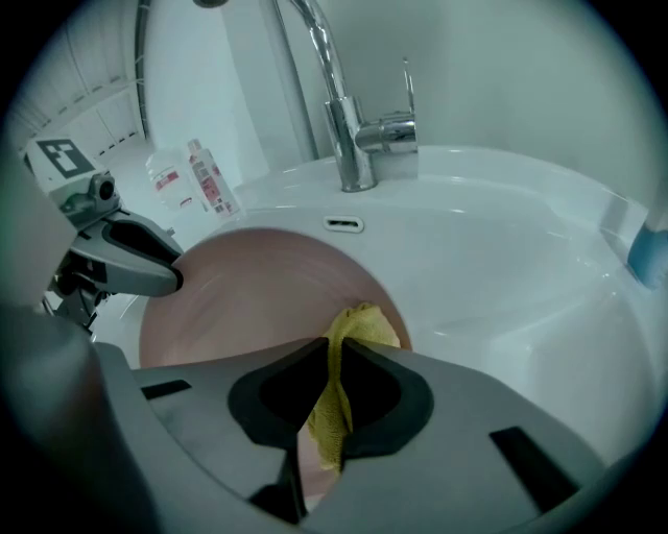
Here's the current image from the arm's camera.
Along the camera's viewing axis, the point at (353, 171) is 170 millimeters out.
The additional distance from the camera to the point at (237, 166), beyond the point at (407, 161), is 231 millimeters.
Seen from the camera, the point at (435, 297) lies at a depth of 145 millimeters.
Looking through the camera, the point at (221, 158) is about 405 millimeters away.
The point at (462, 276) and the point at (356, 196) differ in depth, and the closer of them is the point at (462, 276).
